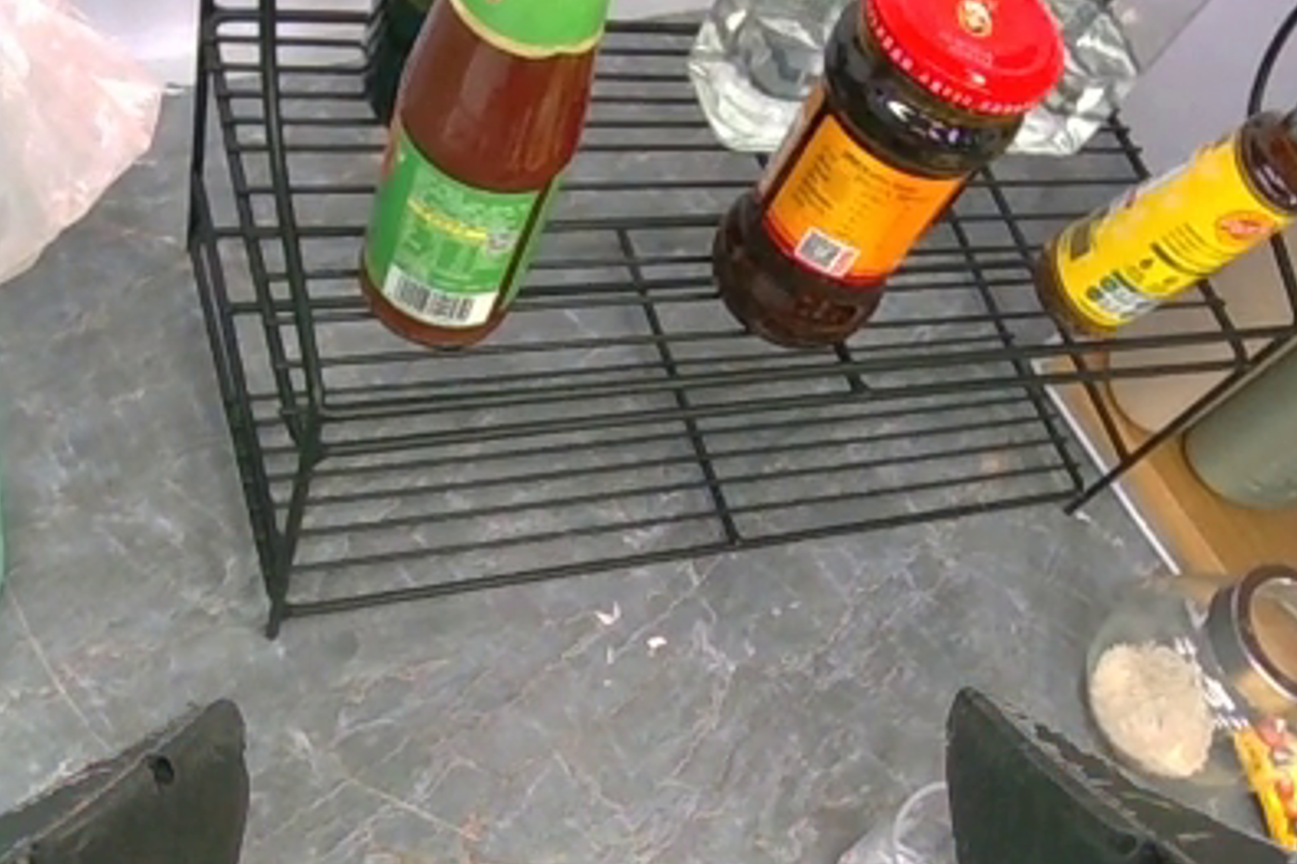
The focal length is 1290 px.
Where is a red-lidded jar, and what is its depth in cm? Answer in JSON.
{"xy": [944, 54], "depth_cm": 37.0}
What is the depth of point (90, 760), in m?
0.482
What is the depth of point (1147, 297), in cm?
49.4
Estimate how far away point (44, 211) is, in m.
0.301
